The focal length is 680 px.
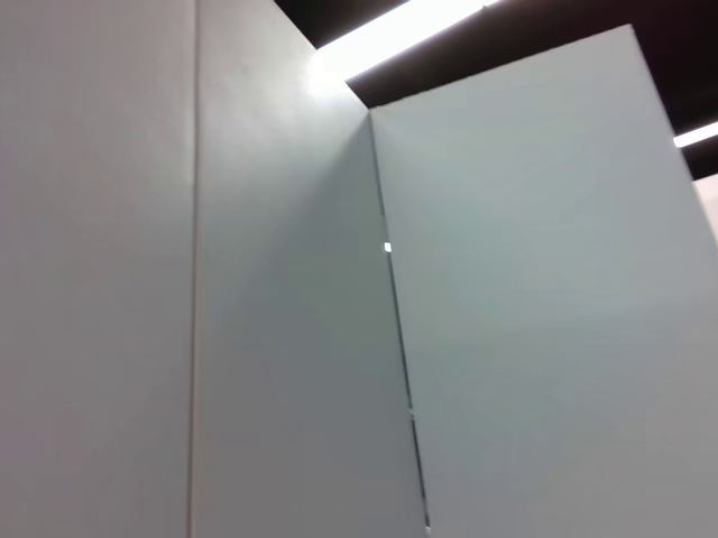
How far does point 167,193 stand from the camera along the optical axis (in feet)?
1.841

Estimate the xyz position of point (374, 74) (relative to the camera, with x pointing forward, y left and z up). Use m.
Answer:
(3.484, -0.116, 1.005)

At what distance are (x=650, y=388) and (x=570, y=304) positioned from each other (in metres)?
0.134

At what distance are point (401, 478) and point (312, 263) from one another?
0.891 feet

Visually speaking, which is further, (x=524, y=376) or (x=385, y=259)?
(x=385, y=259)

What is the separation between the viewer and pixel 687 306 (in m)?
0.799

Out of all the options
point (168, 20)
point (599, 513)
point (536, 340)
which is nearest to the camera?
point (168, 20)

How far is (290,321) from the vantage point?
2.229ft

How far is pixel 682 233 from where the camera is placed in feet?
2.734

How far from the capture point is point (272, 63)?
813 millimetres

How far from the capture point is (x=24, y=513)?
1.217ft

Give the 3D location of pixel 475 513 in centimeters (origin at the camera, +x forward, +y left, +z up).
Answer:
(80.5, -14.5, -28.4)

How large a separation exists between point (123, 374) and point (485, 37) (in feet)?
9.851

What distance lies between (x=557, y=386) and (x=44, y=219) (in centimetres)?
60.9

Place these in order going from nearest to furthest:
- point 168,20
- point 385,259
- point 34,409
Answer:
point 34,409 → point 168,20 → point 385,259

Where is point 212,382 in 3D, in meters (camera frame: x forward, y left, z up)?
(0.545, 0.110, -0.089)

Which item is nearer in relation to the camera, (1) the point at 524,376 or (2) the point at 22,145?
(2) the point at 22,145

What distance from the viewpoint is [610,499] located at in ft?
2.473

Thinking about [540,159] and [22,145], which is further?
[540,159]

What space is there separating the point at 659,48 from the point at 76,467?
3.352 meters

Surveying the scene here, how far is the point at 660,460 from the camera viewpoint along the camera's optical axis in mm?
750

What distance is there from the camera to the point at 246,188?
2.220 ft

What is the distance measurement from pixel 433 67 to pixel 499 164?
2.581 meters
